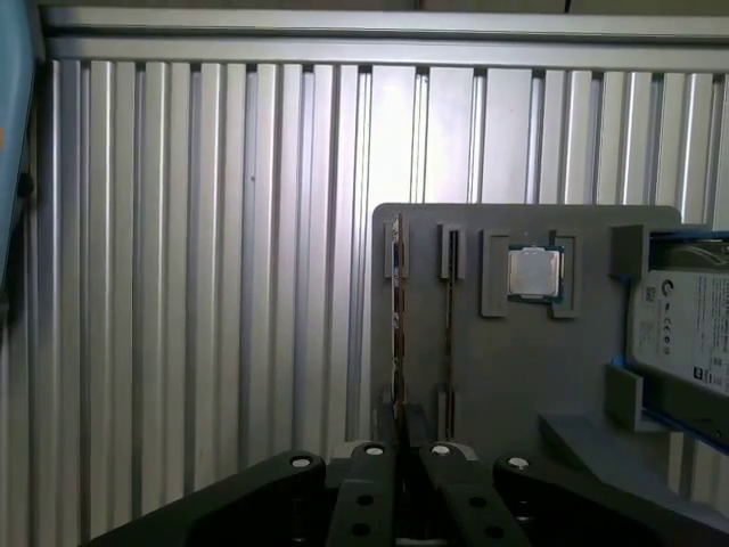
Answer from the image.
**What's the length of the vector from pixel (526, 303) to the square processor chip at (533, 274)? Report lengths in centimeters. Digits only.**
2.2

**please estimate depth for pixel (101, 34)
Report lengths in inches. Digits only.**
12.4

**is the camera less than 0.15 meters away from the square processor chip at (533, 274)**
No.

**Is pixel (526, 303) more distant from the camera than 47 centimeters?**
No.

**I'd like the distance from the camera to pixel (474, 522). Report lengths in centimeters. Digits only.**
7.9

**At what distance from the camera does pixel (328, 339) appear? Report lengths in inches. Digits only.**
12.5

